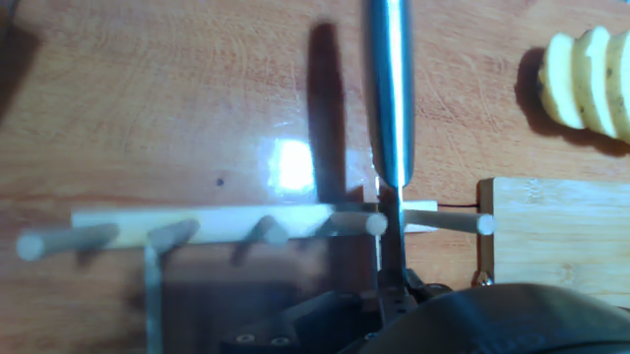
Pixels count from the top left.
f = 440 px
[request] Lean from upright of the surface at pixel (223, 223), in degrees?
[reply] 86
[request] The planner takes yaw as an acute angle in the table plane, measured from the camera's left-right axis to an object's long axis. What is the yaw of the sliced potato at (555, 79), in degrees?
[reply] 83
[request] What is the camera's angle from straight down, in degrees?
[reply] 9
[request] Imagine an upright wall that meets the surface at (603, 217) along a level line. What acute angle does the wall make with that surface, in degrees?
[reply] 90
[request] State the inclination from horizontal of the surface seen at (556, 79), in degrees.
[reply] 4
